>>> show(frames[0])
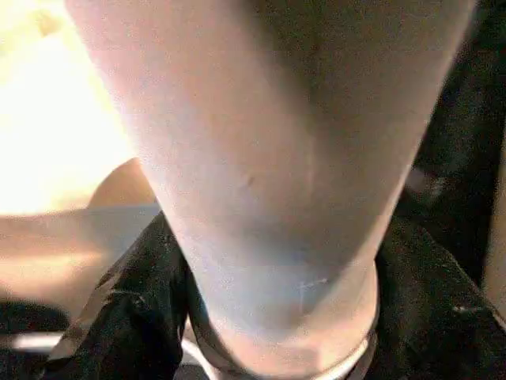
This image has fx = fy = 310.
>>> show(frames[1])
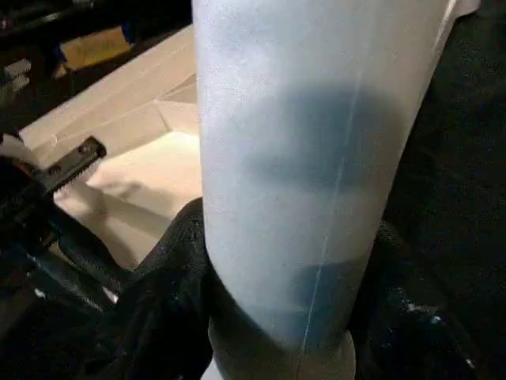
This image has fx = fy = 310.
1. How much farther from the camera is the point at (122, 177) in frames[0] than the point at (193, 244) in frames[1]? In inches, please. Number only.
3
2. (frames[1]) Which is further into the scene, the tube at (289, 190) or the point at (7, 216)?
point at (7, 216)
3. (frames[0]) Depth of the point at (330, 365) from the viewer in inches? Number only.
3
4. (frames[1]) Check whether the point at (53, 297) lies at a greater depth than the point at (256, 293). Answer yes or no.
Yes.
